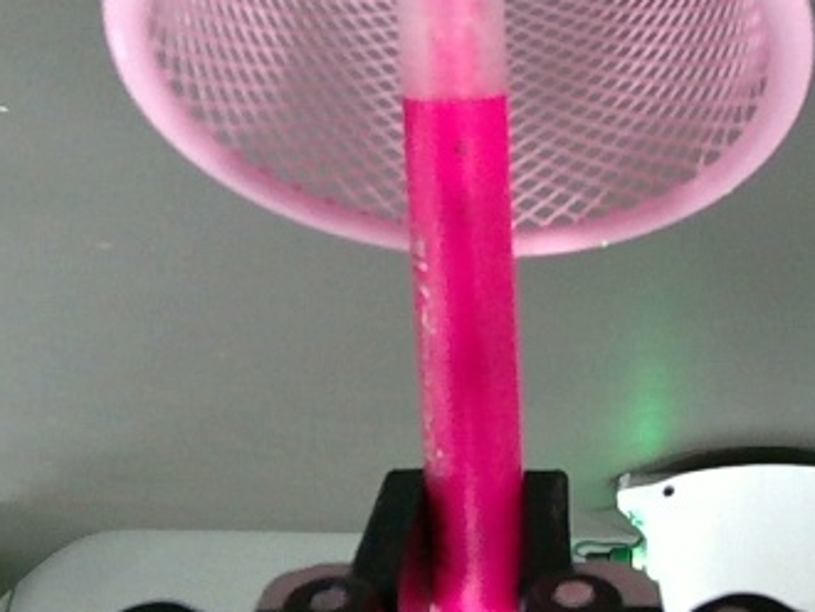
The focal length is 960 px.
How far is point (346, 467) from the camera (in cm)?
64.1
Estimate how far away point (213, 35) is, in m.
0.139
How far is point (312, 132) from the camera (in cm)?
15.6
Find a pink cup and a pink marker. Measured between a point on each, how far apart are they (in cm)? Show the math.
Pink cup: pixel (213, 97), depth ≈ 13.9 cm
Pink marker: pixel (463, 297), depth ≈ 12.9 cm
Offset across the image ≈ 4.7 cm
Depth offset = 13.9 − 12.9 = 1.0 cm
Distance = √(offset across the image² + depth offset²) = √(4.7² + 1.0²) = 4.8 cm
